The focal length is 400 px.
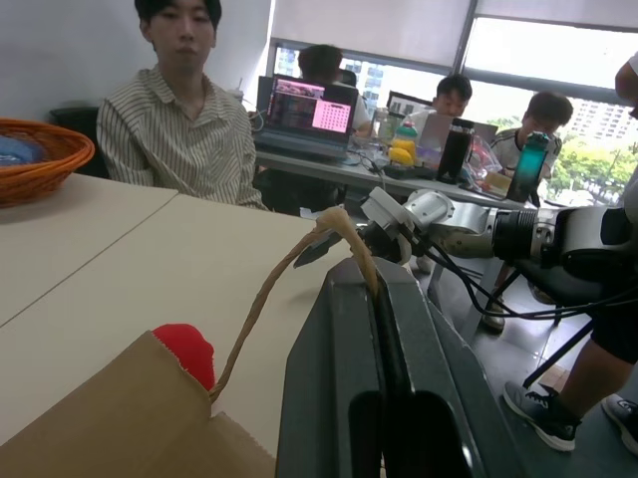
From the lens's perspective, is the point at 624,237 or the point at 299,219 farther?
the point at 299,219

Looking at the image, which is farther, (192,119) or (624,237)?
(192,119)

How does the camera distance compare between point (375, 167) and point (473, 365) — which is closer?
point (473, 365)

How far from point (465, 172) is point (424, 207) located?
93.5 cm

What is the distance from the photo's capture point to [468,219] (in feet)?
1.527

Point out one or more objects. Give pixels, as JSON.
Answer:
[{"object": "handle", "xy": [265, 290]}]

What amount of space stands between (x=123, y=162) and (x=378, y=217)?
2.232ft

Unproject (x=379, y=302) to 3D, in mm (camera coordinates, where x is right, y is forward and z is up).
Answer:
(12, 73, -11)

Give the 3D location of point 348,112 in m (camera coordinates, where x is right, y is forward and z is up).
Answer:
(0.114, 1.323, 0.439)

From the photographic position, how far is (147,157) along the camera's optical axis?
0.900 metres

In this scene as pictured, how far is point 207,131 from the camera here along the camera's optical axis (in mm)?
959

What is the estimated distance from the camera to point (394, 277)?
0.078 meters

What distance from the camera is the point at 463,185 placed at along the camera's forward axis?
1.294m

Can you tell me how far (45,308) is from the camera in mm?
387

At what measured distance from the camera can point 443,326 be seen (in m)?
0.069

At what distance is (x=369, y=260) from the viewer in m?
0.080

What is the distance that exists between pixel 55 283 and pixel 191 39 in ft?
2.192

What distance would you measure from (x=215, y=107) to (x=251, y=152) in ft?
0.497
